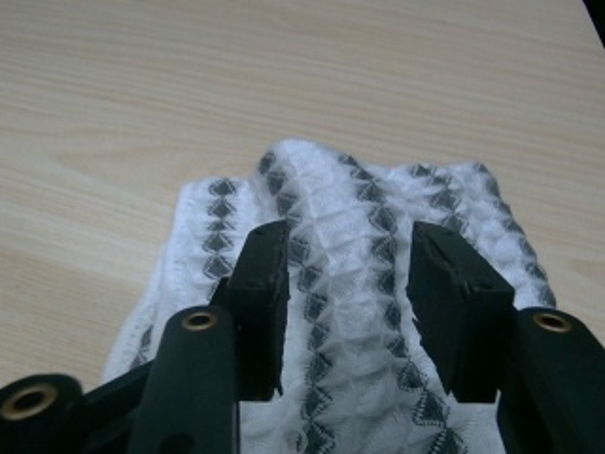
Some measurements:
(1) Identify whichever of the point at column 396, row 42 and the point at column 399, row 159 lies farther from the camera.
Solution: The point at column 396, row 42
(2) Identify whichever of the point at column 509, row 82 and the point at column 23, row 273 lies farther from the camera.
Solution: The point at column 509, row 82
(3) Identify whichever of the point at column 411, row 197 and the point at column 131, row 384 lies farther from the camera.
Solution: The point at column 411, row 197
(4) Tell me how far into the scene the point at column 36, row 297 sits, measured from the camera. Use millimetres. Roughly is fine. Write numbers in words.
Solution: One hundred fifty-four millimetres
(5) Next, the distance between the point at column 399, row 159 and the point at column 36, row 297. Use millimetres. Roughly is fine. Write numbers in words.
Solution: One hundred seventy-two millimetres
